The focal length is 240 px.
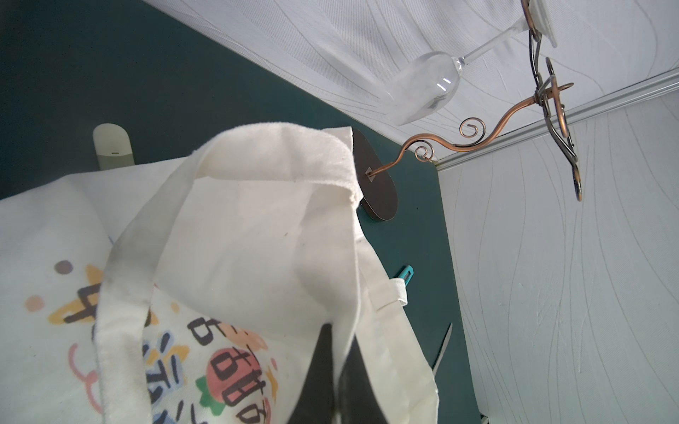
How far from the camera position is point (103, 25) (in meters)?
0.263

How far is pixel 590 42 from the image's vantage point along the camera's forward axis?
41.7cm

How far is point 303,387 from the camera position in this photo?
2.56 inches

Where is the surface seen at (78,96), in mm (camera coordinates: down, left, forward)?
(-103, 260, 237)

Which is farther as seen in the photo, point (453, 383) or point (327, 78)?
point (453, 383)

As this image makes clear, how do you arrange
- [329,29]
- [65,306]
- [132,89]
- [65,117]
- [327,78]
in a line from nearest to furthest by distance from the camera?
1. [65,306]
2. [65,117]
3. [132,89]
4. [329,29]
5. [327,78]

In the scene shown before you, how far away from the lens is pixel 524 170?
679mm

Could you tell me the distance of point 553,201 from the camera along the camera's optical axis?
2.055 ft

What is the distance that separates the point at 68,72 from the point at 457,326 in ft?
2.881

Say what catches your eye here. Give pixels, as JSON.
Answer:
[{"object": "cream cloth", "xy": [239, 220]}]

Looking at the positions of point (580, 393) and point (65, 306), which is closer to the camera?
point (65, 306)

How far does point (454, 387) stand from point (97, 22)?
90.3 cm

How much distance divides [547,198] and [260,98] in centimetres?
75.2

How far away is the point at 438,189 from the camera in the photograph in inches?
31.49

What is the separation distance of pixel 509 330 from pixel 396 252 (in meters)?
0.429

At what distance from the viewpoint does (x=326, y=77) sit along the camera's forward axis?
0.447m

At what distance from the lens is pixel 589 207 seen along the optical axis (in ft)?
1.893

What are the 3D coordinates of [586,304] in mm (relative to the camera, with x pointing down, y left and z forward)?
(220, -594, 562)
